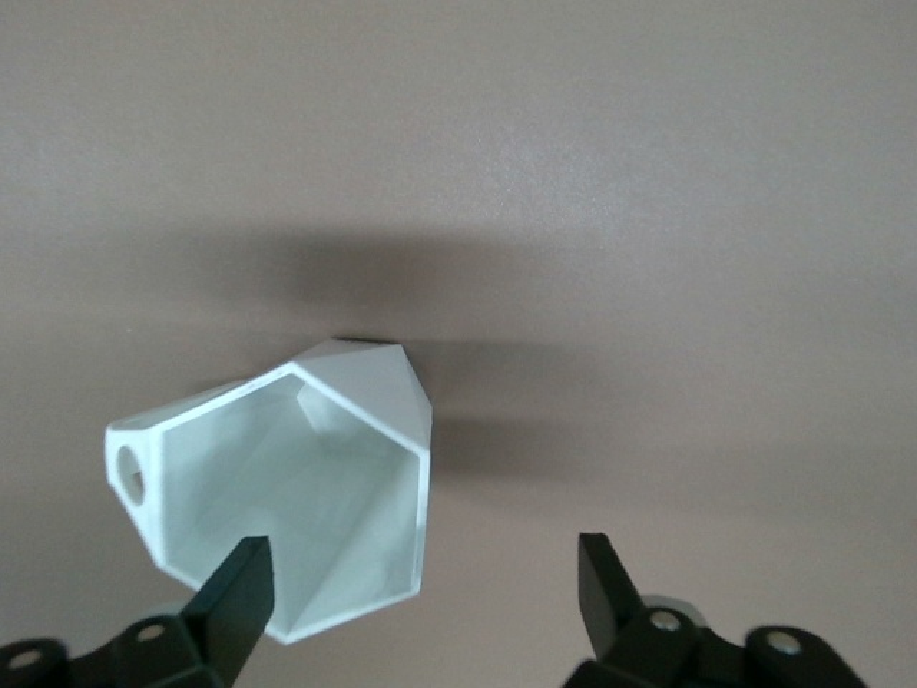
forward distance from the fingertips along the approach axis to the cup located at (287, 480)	0.059 m
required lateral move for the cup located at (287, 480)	Left
